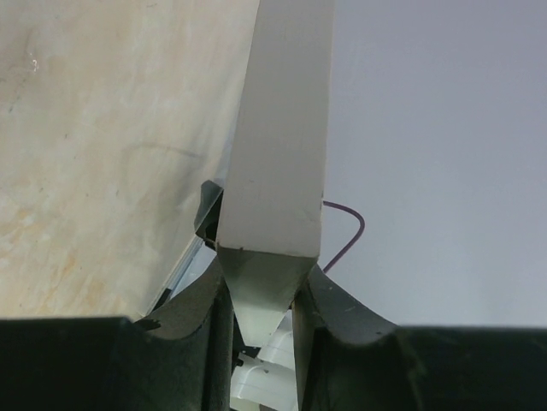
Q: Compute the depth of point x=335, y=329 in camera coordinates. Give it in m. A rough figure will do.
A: 0.07 m.
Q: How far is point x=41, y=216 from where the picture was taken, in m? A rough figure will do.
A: 0.19 m.
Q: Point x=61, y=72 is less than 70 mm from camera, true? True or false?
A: False.
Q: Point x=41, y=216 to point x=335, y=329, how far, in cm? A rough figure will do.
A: 18 cm.
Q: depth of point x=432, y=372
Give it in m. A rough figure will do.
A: 0.04 m.
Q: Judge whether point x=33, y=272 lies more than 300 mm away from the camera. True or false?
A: False.
